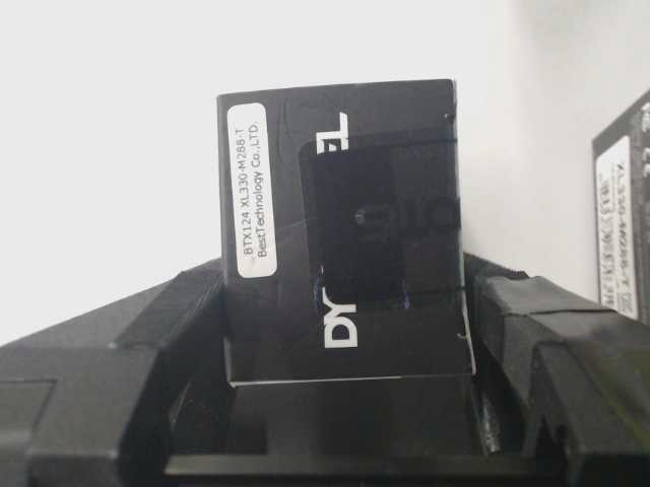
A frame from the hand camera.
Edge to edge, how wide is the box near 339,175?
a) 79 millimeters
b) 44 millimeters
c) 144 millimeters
b) 44 millimeters
